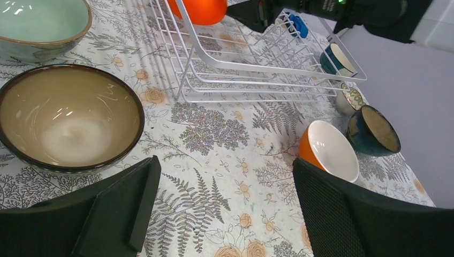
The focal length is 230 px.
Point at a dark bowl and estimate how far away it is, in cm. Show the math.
Location: (372, 137)
Edges: (354, 113), (387, 155)
Size in the image = sqrt((387 - 354)^2 + (155 - 113)^2) = 53 px
True size: about 10.8 cm
Distance from the camera = focal length * true size / size in the image = 230 * 10.8 / 53 = 46.9 cm
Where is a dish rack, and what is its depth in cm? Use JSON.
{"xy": [270, 57], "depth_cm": 56.0}
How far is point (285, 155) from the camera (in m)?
0.404
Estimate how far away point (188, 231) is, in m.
0.257
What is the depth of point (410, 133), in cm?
69.3
